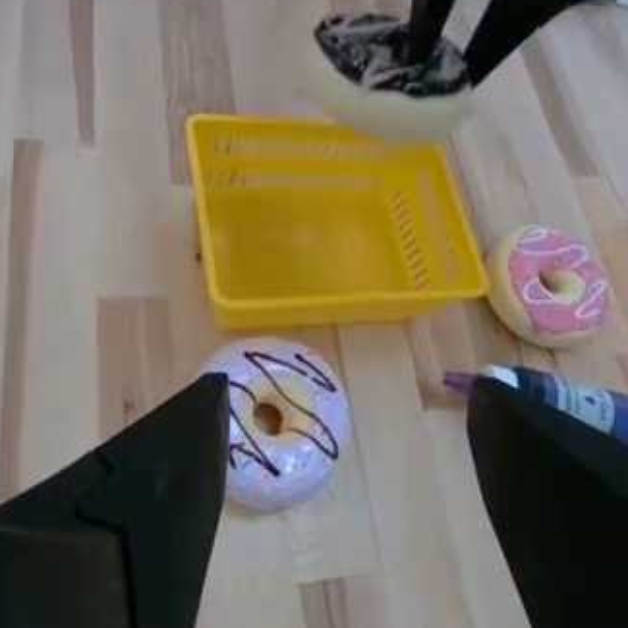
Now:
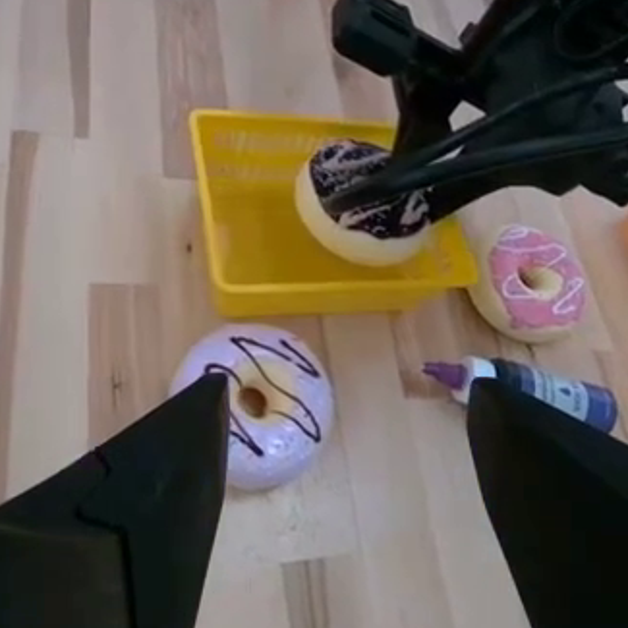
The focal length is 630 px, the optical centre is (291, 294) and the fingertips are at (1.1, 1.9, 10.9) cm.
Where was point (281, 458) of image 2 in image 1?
[298, 477]
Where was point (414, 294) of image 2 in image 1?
[428, 303]
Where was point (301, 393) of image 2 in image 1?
[317, 410]
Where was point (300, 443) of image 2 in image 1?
[317, 461]
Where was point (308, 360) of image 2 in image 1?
[324, 374]
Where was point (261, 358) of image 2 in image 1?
[276, 373]
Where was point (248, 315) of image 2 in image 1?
[259, 328]
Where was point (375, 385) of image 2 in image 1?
[393, 398]
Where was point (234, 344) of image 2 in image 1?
[248, 360]
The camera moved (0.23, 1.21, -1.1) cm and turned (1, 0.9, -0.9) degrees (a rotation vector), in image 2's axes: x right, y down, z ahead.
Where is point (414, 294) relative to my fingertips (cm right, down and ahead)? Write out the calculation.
In image 1: (428, 303)
Lens distortion: small
Without the rotation = (428, 303) rotated by (-1, -0.9, 0.9) degrees = (417, 316)
Disparity in y = 316 - 294 = 22 px
Pixels from centre = 316 - 294 = 22 px
Depth = (focal length * move down - pixels from centre * move ahead) / disparity = (630 * 1.21 - 22 * (-1.1)) / 22 = (762.3 - (-24.2)) / 22 = 786.5 / 22 = 35.8 cm
Right of the camera = (x - centre x) * depth / focal length = (414 - 291) * 35.8 / 630 = 7.0 cm
Down from the camera = (y - centre y) * depth / focal length = (294 - 294) * 35.8 / 630 = 0.0 cm
Offset = (right, down, depth) - fingertips = (7.0, 0.0, 35.8) - (1.1, 1.9, 10.9) = (5.9, -1.9, 24.9) cm
Is that point where the fingertips would close? no
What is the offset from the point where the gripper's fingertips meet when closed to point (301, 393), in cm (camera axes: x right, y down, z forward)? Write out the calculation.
In image 1: (317, 410)
Lens distortion: small
Without the rotation = (317, 410) rotated by (-1, -0.9, 0.9) degrees = (305, 422)
Disparity in y = 422 - 393 = 29 px
Pixels from centre = 422 - 294 = 128 px
Depth = (focal length * move down - pixels from centre * move ahead) / disparity = (630 * 1.21 - 128 * (-1.1)) / 29 = (762.3 - (-140.8)) / 29 = 903.1 / 29 = 31.1 cm
Right of the camera = (x - centre x) * depth / focal length = (301 - 291) * 31.1 / 630 = 0.5 cm
Down from the camera = (y - centre y) * depth / focal length = (393 - 294) * 31.1 / 630 = 4.9 cm
Offset = (right, down, depth) - fingertips = (0.5, 4.9, 31.1) - (1.1, 1.9, 10.9) = (-0.6, 3.0, 20.2) cm
Is that point where the fingertips would close? no
